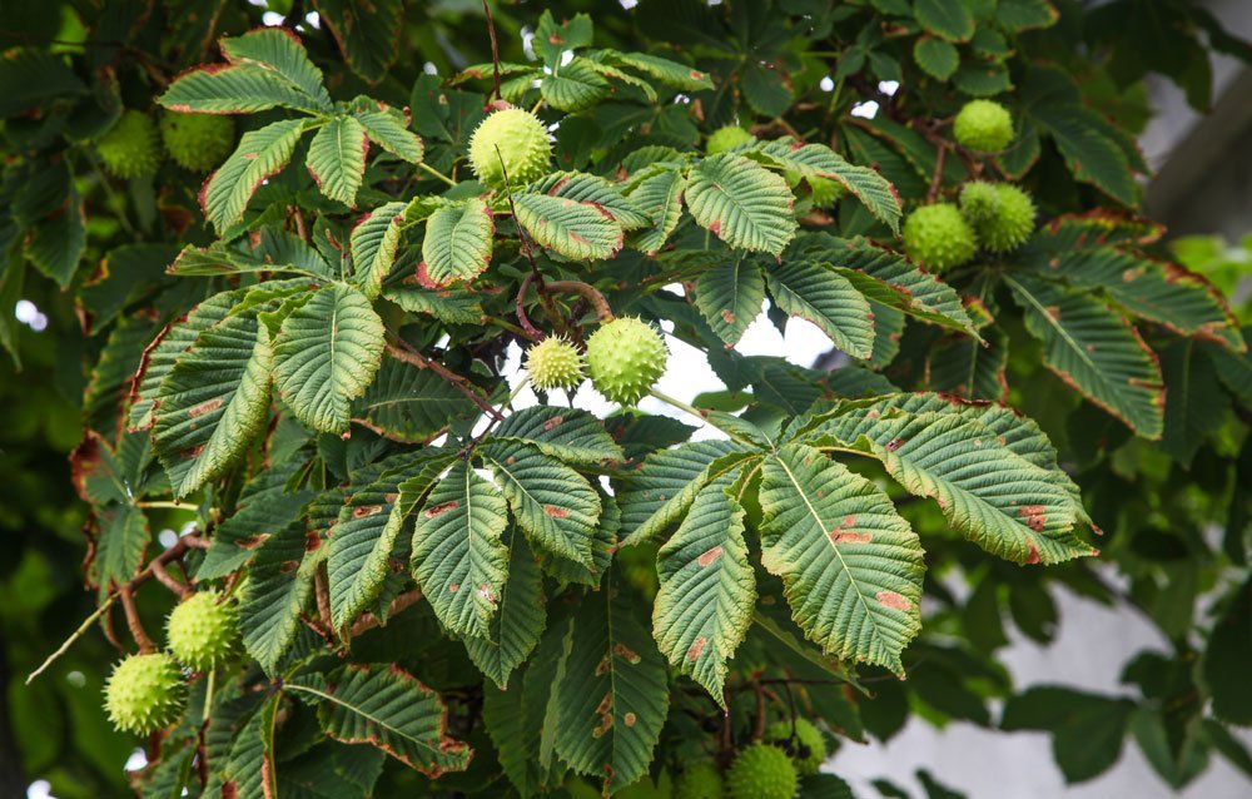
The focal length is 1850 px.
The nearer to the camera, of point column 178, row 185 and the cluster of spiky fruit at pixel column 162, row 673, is the cluster of spiky fruit at pixel column 162, row 673.
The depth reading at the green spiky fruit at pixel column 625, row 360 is forty inches.
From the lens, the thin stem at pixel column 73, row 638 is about forty-five inches away.
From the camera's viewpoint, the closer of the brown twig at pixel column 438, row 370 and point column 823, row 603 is point column 823, row 603.
